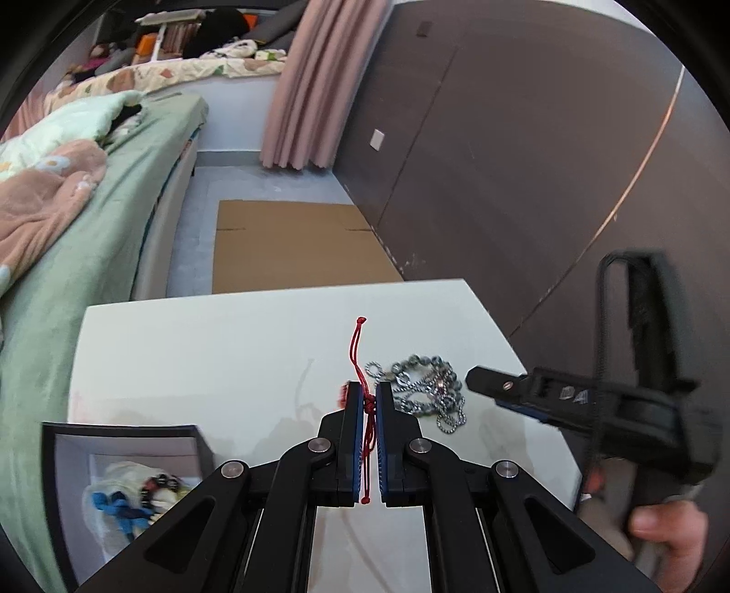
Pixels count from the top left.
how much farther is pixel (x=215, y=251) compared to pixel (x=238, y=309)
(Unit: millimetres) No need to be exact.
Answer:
approximately 634 mm
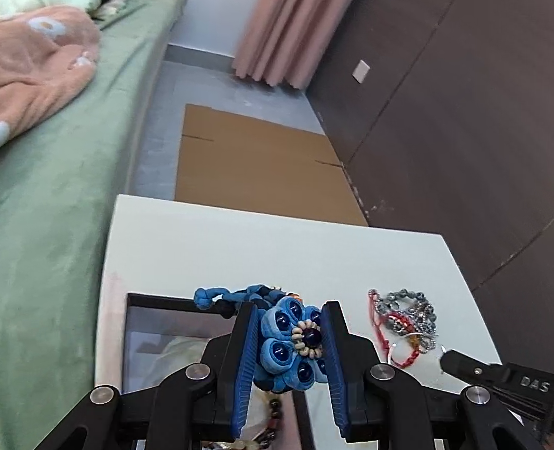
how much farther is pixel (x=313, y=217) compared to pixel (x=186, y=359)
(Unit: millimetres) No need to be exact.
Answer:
approximately 880 mm
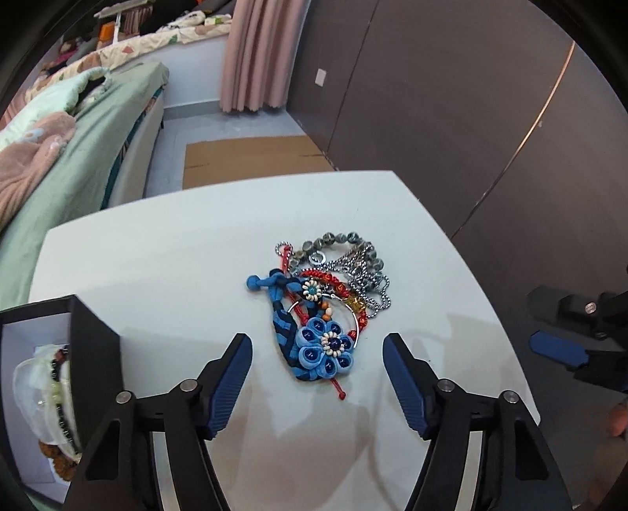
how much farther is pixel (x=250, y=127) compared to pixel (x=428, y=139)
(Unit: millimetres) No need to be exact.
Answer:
approximately 612 mm
